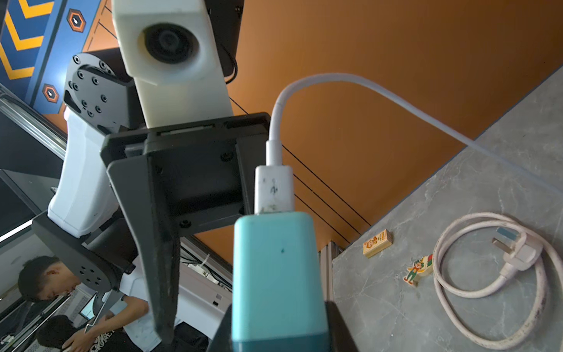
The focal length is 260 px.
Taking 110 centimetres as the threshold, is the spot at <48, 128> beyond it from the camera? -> no
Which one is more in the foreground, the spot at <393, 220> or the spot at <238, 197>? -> spot at <238, 197>
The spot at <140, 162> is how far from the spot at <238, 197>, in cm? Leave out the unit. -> 6.5
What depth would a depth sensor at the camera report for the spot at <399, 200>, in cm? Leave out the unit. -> 62.1
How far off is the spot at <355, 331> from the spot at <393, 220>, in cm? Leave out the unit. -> 21.0
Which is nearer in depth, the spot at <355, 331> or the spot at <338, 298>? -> spot at <355, 331>
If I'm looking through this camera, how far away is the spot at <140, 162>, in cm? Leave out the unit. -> 13.2
